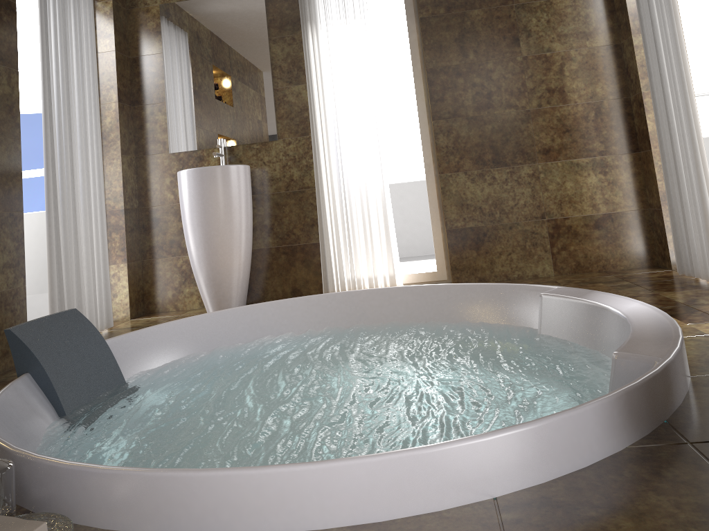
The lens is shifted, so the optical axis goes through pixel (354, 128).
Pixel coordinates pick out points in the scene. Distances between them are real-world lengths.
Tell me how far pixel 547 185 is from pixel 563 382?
2.45 metres

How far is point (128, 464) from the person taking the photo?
125 cm

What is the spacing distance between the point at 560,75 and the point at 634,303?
241 centimetres

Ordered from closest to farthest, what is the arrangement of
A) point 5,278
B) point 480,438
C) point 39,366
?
1. point 480,438
2. point 39,366
3. point 5,278

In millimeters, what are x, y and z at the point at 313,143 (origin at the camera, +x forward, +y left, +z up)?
(3993, 275, -103)

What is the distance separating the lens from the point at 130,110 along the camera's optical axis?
4184 mm

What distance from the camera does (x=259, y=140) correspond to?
4.08 m

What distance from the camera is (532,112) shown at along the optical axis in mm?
3897

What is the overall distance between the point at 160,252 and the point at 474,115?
7.60 ft

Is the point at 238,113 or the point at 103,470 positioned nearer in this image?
the point at 103,470

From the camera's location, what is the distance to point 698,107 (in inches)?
138

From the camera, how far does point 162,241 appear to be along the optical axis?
13.4ft

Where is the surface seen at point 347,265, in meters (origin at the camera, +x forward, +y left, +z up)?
(3.87, 0.04, -0.89)

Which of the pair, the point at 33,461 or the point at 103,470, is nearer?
the point at 103,470

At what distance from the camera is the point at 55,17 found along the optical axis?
10.9 feet

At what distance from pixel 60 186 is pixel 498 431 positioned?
9.54 ft

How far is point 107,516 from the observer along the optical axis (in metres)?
0.91

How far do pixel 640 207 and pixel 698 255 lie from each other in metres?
0.77

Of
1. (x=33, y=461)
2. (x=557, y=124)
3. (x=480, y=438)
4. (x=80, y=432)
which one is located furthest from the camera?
(x=557, y=124)

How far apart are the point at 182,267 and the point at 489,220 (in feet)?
6.78

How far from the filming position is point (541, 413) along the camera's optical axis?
51.6 inches

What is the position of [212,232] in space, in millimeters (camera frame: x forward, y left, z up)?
(3613, 855, -632)

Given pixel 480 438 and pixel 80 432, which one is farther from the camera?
pixel 80 432
